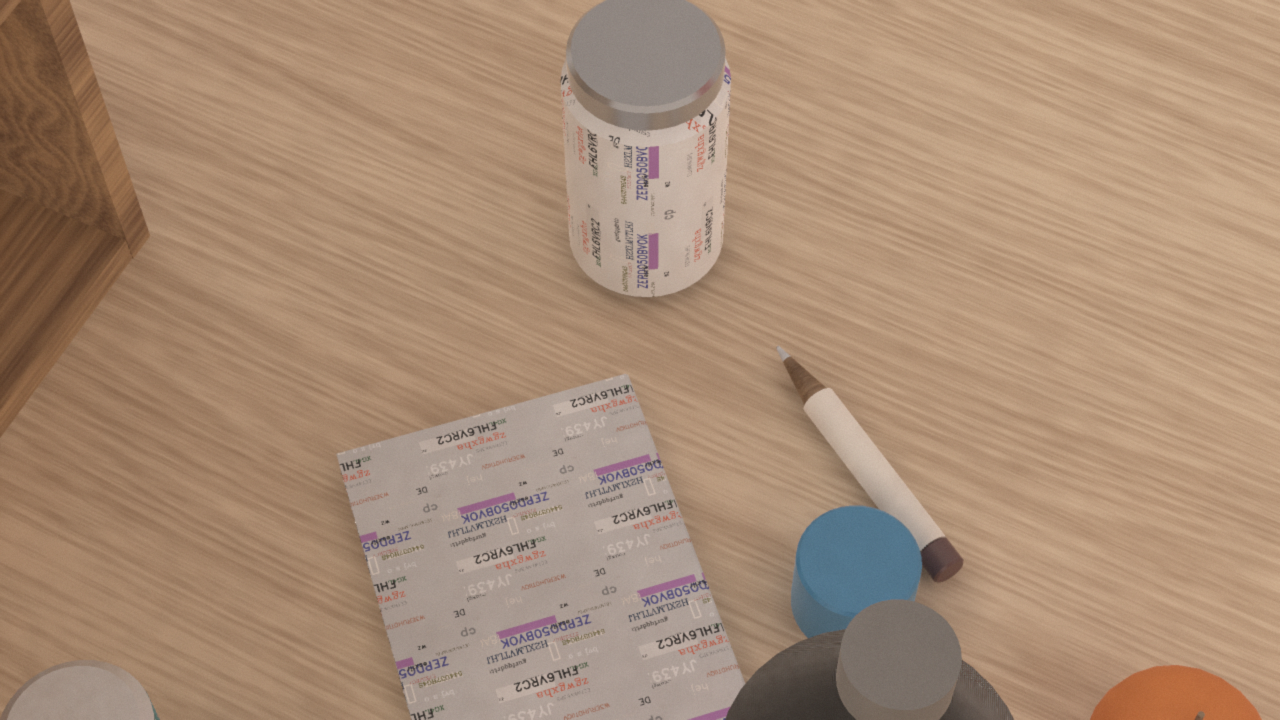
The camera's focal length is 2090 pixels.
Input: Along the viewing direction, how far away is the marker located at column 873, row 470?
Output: Roughly 0.888 m.
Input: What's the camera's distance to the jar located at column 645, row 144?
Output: It's 0.854 m away.
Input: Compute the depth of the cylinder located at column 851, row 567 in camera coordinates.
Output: Roughly 0.835 m.
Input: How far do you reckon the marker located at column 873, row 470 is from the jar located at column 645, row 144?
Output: Around 0.169 m.
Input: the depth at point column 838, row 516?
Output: That's 0.848 m.
